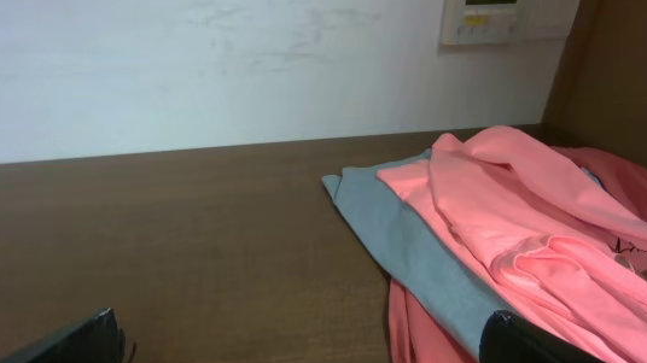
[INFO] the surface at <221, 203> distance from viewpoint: 464 millimetres
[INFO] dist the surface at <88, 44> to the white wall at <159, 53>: 92 millimetres
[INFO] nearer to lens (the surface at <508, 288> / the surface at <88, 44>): The surface at <508, 288>
